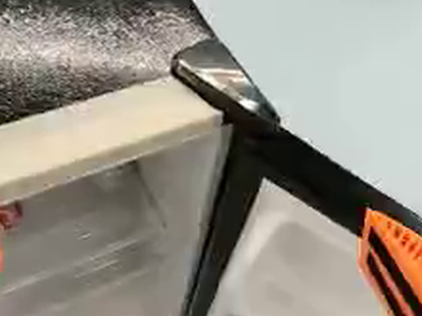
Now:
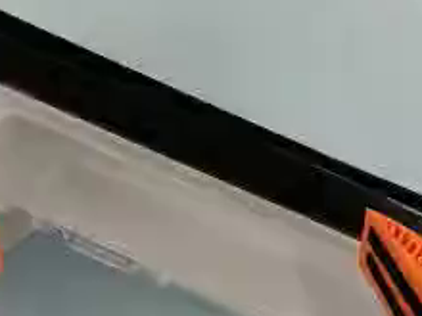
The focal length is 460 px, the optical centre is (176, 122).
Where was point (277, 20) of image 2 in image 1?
[390, 193]
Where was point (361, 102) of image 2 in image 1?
out of view
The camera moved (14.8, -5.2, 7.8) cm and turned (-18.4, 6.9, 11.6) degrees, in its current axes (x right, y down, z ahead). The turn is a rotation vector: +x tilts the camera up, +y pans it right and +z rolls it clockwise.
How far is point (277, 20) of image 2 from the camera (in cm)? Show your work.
In image 1: (390, 193)
Lens distortion: small
Corrected for the turn = (390, 193) rotated by (18.4, -6.9, -11.6) degrees = (323, 7)
Shift in x = 323 − 277 = 46 px
Pixels from centre = 323 − 176 = 147 px
Depth = (focal length × move right − pixels from centre × move ahead) ÷ shift = (460 × 14.8 − 147 × 7.8) ÷ 46 = (6808 − 1146.6) ÷ 46 = 5661.4 ÷ 46 = 123.1 cm
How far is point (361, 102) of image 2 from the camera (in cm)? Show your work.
In image 1: out of view, so can't triangulate
Estimated depth ≈ 115.4 cm
